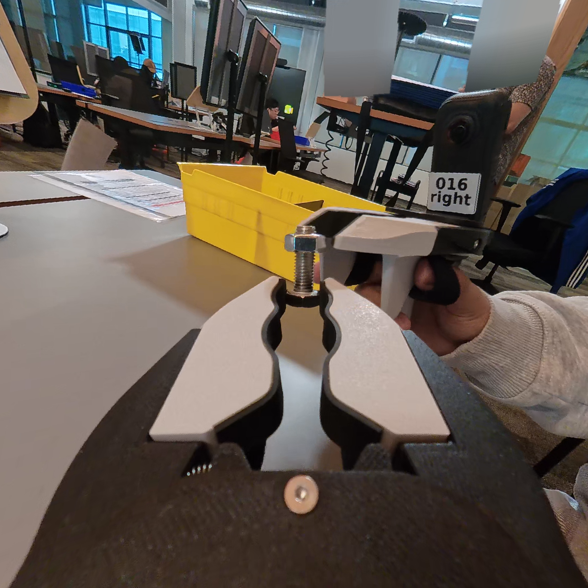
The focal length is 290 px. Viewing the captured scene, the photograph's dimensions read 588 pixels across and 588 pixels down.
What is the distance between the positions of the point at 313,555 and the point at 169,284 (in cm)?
32.6

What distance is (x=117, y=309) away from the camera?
275 mm

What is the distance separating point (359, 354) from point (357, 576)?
50mm

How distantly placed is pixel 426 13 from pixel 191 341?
627.6 centimetres

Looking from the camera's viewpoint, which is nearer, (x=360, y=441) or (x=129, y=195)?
(x=360, y=441)

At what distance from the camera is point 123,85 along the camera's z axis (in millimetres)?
3007

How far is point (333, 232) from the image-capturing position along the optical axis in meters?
0.157

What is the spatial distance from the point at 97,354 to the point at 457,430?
250mm

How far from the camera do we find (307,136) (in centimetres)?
450.6

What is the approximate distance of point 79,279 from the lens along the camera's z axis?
1.002 feet

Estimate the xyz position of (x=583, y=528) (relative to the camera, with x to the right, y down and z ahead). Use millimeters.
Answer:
(223, 180, 205)

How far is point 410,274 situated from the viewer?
17.0 cm

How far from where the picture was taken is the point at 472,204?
0.697ft

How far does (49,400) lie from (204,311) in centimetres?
13.9

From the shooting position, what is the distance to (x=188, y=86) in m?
3.136

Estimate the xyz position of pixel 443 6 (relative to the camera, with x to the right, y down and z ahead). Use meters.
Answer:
(1.956, -3.725, 3.716)

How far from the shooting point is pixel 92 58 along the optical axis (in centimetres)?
336.6

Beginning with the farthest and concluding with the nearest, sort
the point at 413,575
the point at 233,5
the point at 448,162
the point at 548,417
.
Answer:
the point at 233,5
the point at 548,417
the point at 448,162
the point at 413,575

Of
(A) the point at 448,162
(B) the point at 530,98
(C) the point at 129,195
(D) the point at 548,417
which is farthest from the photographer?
(B) the point at 530,98

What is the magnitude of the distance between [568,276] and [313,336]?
2.303m

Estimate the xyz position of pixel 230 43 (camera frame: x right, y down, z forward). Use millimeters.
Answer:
(-212, -847, 1000)

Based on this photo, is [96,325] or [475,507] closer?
[475,507]

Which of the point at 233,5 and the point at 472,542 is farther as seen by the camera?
the point at 233,5
